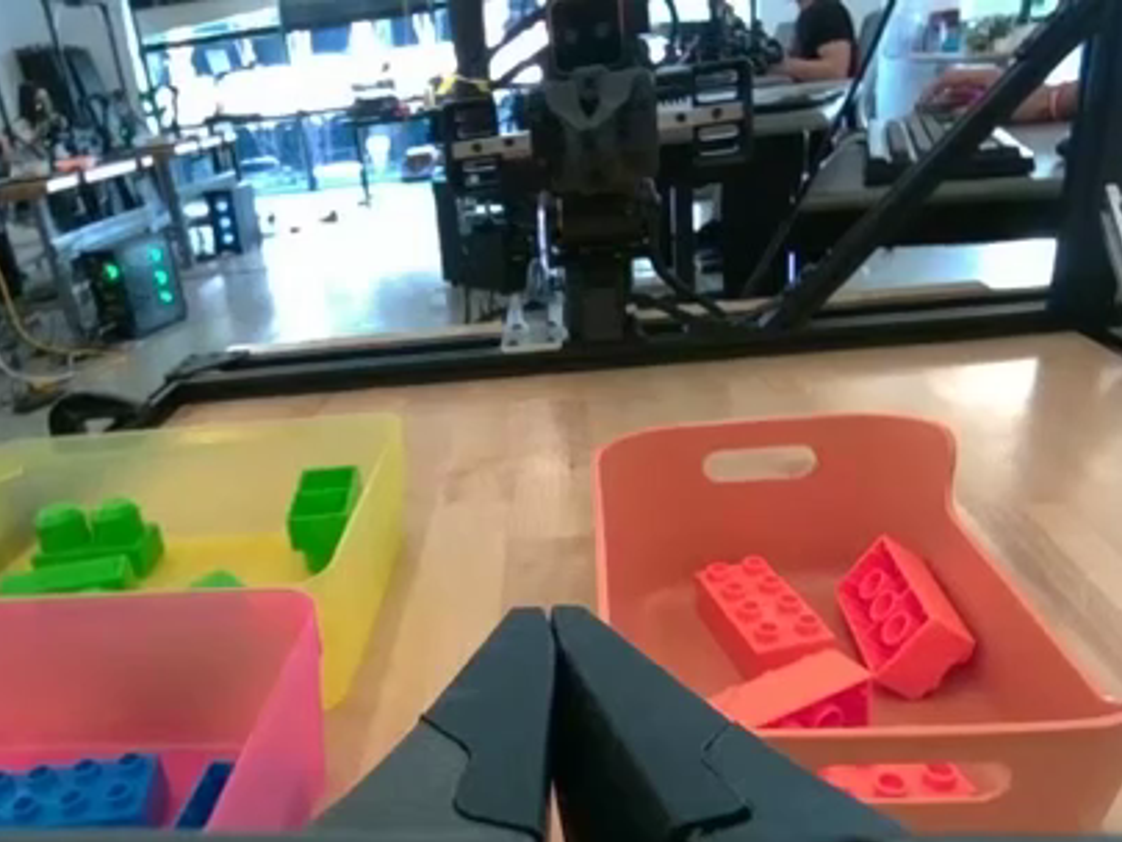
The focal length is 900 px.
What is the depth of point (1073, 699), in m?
0.259
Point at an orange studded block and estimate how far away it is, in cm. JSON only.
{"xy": [915, 641], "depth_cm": 31.3}
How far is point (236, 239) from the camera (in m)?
5.600
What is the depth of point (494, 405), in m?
0.677
